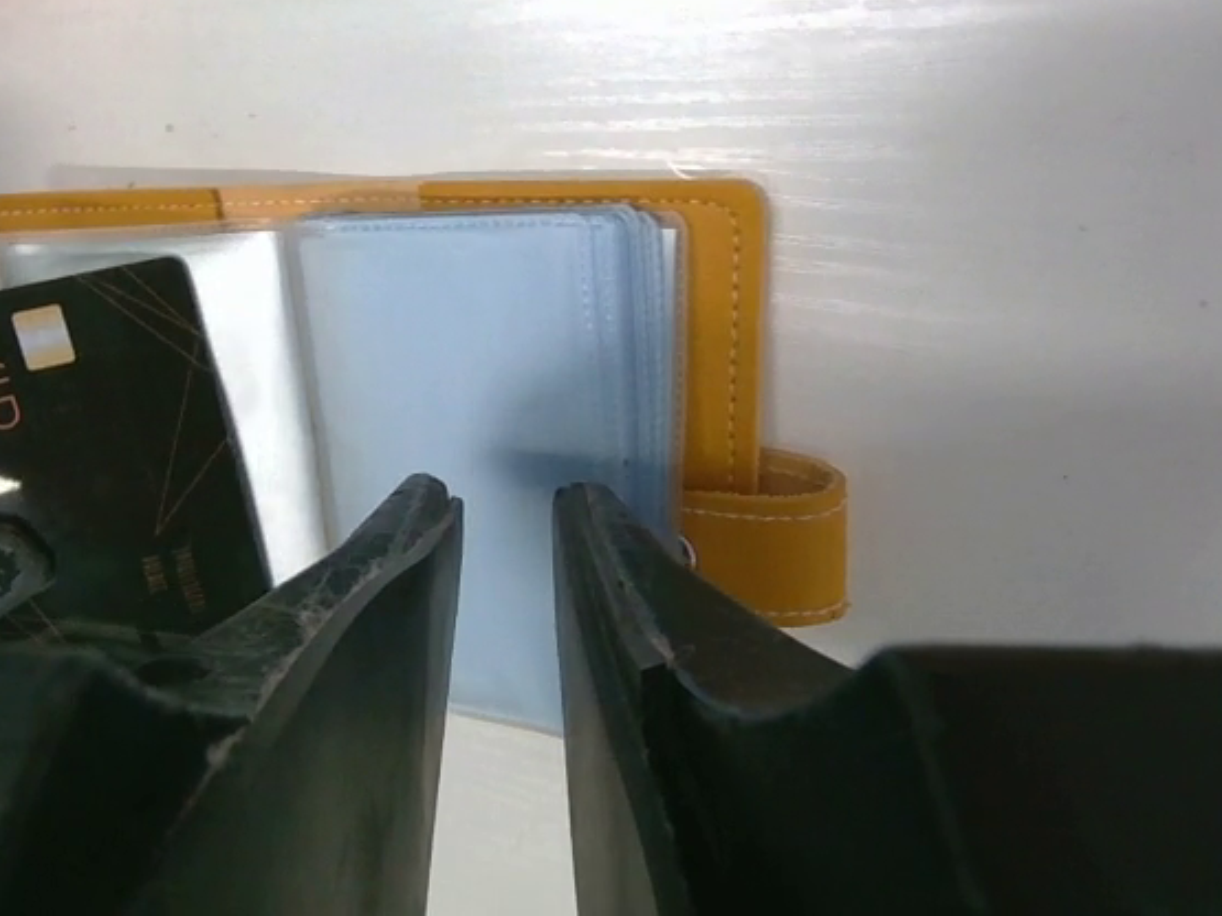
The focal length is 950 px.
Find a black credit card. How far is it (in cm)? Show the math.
Location: (56, 386)
Edges: (26, 286), (122, 632)
Size in pixels = √((122 - 26)² + (632 - 286)²) = 359 px
Physical size ≈ 7.0 cm
Depth = focal length × physical size / size in pixels = 950 × 7.0 / 359 = 18.5 cm
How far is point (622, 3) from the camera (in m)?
0.14
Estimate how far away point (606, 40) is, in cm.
14.6
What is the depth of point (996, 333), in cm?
13.4
